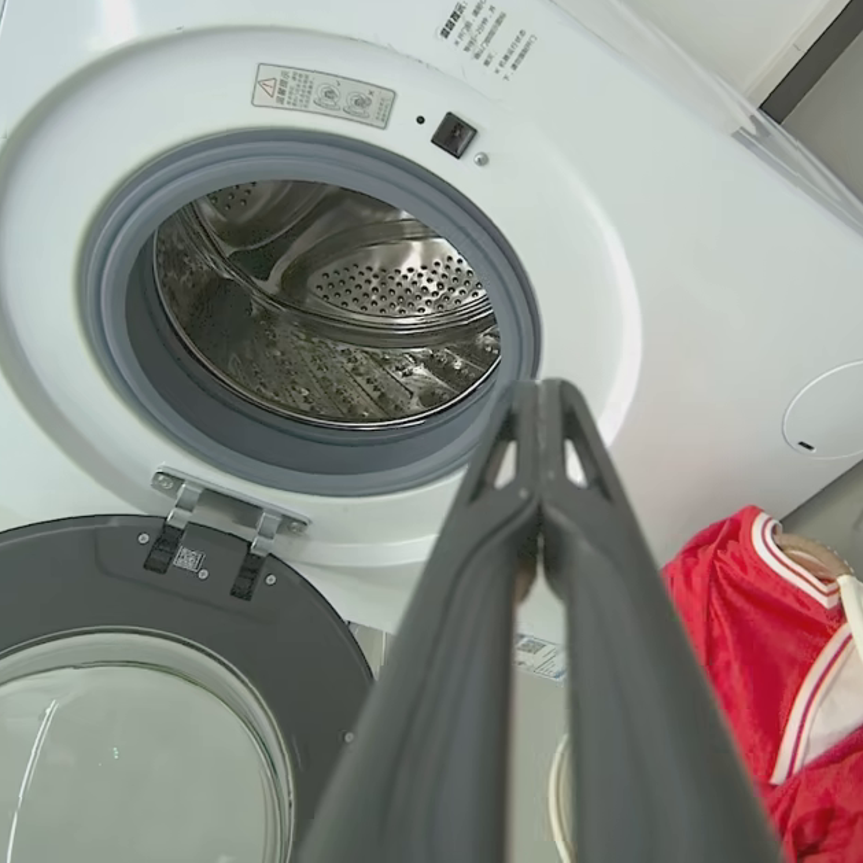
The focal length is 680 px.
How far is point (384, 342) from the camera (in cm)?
96.2
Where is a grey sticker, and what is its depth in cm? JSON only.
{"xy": [298, 89], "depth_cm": 40.5}
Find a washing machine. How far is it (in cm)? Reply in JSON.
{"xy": [329, 144], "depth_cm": 42.8}
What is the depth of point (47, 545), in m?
0.529
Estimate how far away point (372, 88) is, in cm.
40.6
